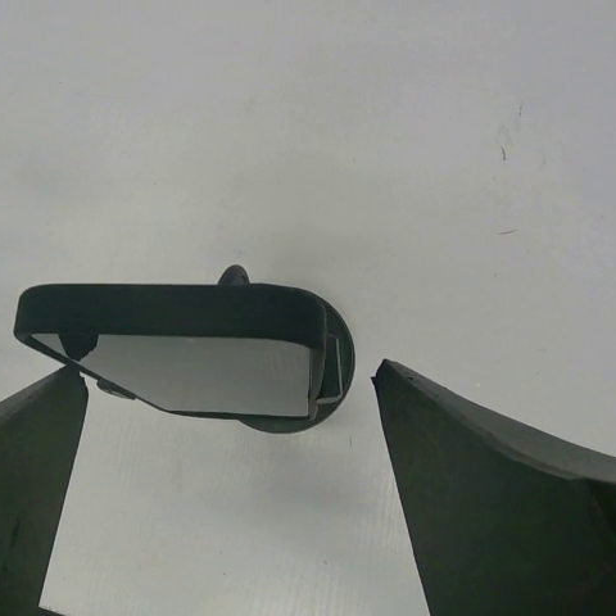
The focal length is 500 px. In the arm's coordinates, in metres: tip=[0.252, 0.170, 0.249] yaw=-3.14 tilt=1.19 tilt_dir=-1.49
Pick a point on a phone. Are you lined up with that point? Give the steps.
Phone: at (184, 344)
Going straight down, the gripper lands at: (230, 373)
Error right in the image ≈ -0.005 m
Error up in the image ≈ 0.002 m
Image right, in the arm's axes = (cos(yaw), sin(yaw)) = (cos(-3.14), sin(-3.14)) = (-1.000, -0.002)
Image up, in the arm's axes = (-sin(yaw), cos(yaw)) = (0.002, -1.000)
Move = error right * image right + error up * image up = -0.005 * (-1.000, -0.002) + 0.002 * (0.002, -1.000) = (0.005, -0.002) m
Goal = tip + move = (0.252, 0.170) + (0.005, -0.002) = (0.257, 0.168) m
Distance to move = sqrt(0.005^2 + (-0.002)^2) = 0.005 m
Lined up (within 0.02 m)? 0.005 < 0.02, so yes
